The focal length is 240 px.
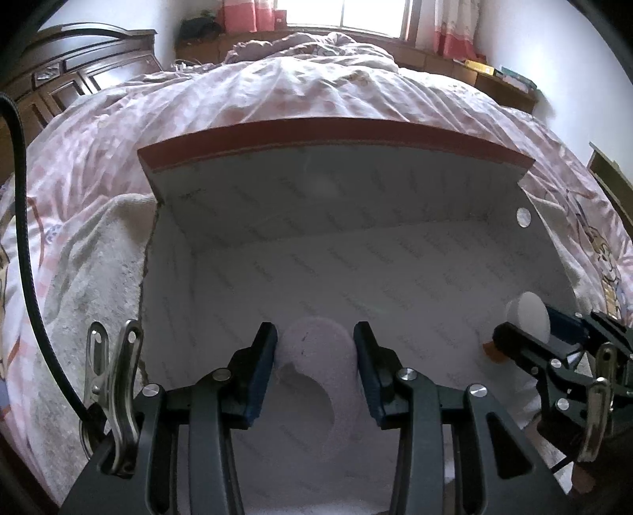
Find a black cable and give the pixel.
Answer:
(23, 237)

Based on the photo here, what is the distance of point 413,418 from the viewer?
2.12 inches

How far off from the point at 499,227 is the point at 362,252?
151 mm

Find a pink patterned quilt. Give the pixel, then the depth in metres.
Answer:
(316, 94), 0.296 metres

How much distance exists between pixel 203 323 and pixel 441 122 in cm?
41.1

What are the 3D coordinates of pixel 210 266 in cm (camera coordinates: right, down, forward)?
(-7.2, 0.0, 15.3)

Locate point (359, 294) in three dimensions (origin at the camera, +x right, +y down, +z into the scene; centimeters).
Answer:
(2.7, 1.8, 15.3)

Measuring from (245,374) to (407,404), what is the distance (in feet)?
0.177

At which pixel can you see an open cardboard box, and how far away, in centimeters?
[356,206], 15.6 centimeters

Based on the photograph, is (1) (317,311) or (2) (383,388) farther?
(1) (317,311)

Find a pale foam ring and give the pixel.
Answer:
[320,364]

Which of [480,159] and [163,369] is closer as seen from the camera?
[163,369]

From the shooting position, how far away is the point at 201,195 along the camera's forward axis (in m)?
0.117

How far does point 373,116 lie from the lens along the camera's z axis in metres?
0.289

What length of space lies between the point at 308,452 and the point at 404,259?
141 millimetres

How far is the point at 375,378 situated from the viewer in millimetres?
75

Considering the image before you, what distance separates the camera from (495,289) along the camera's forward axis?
0.162m

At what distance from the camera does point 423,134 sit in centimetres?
11.1

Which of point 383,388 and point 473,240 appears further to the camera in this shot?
point 473,240

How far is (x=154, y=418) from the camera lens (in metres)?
0.049

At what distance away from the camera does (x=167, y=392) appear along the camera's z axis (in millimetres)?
64
